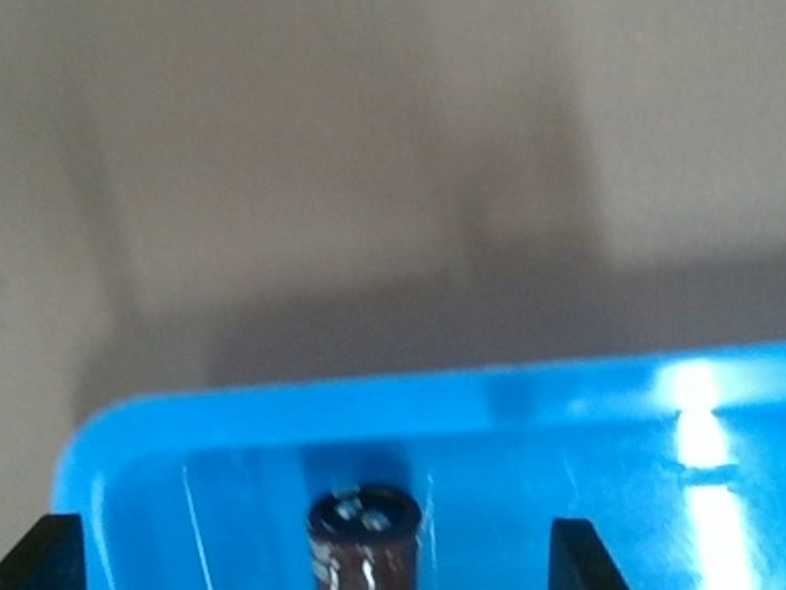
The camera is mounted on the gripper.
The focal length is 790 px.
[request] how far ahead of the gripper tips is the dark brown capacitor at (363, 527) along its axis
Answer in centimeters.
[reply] 3.2 centimeters
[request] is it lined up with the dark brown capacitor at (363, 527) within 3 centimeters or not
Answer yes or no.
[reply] yes
